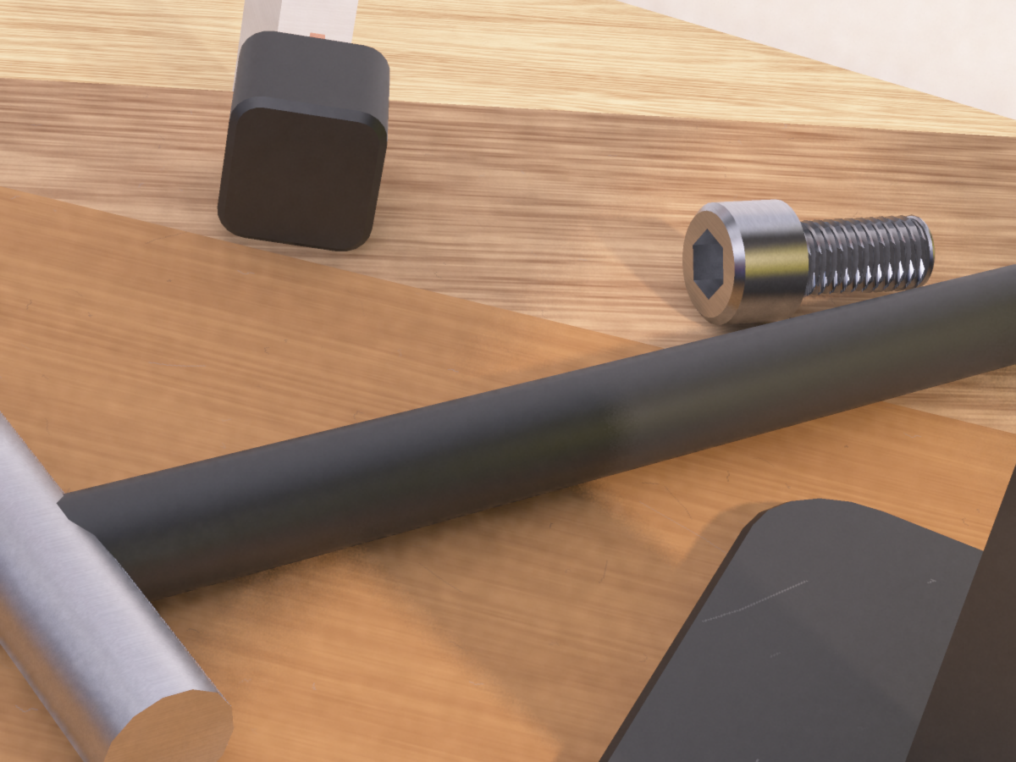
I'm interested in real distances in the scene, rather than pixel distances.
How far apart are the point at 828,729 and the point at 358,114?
20.1cm

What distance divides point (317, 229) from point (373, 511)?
0.13m

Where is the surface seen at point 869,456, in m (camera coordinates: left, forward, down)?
(-0.086, 0.583, 0.018)

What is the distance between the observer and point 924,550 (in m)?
0.54

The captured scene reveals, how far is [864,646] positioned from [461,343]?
0.448 ft

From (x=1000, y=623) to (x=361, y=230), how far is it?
263 millimetres

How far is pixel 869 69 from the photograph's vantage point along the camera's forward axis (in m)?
2.83

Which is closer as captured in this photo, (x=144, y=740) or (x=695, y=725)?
(x=144, y=740)

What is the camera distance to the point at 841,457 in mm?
580

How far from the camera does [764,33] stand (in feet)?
9.32

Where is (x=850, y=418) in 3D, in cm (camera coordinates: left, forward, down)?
(-8.4, 59.5, 0.9)

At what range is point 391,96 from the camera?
2.57 meters

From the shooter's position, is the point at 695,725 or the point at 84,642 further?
the point at 695,725

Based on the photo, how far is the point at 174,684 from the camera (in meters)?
0.43

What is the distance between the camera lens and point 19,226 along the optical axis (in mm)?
598

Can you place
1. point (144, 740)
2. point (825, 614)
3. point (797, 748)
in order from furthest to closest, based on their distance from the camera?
point (825, 614)
point (797, 748)
point (144, 740)

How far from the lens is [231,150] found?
0.60 metres
